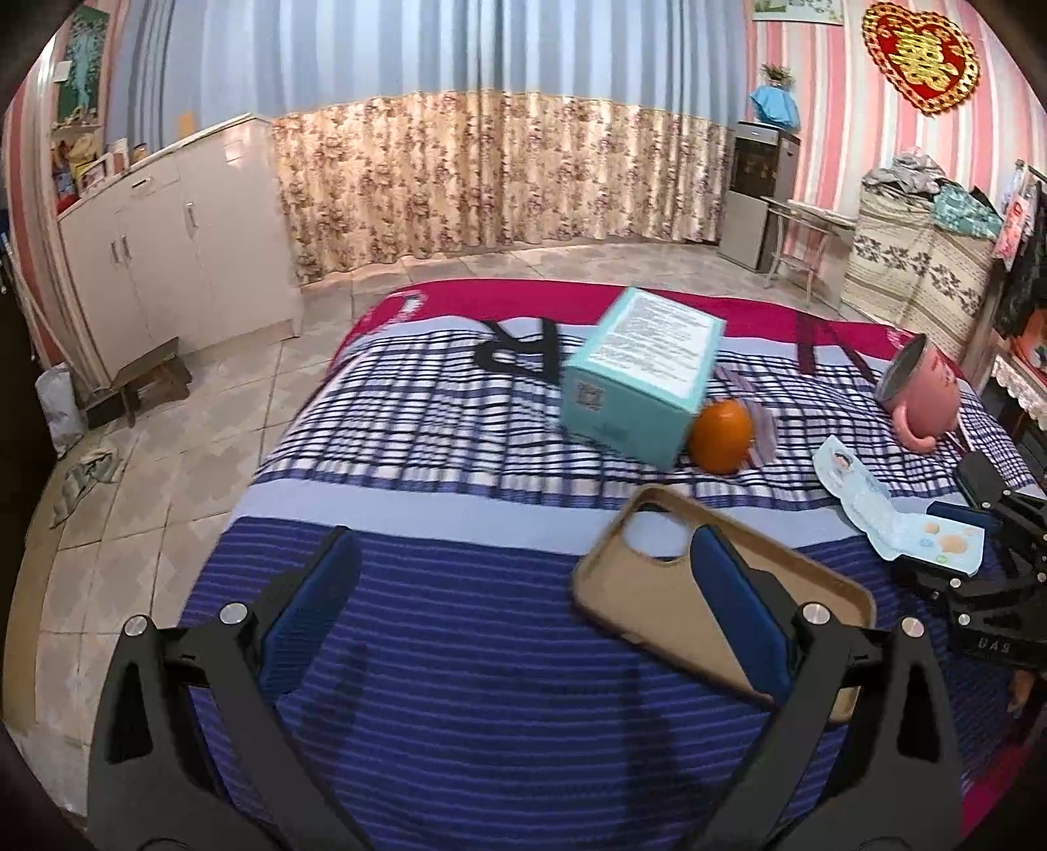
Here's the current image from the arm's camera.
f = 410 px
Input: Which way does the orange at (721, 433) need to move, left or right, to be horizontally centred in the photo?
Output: left
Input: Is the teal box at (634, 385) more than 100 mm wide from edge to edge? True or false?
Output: False.
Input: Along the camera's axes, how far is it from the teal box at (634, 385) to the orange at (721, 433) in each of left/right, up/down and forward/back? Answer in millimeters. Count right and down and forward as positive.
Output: 52, 24, 7
